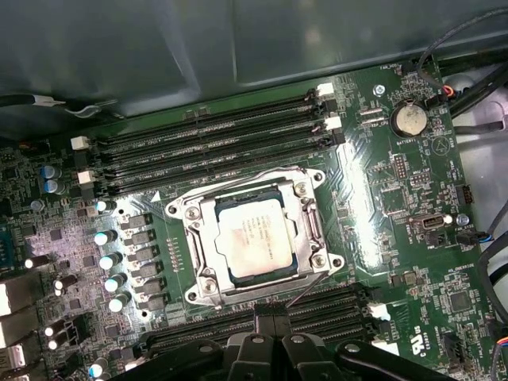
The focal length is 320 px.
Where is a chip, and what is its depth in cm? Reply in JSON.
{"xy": [461, 302], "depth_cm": 20.4}
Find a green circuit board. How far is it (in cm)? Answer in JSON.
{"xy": [386, 178], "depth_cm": 20.3}
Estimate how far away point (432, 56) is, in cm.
19.8
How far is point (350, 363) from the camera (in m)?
0.100
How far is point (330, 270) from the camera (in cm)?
19.7
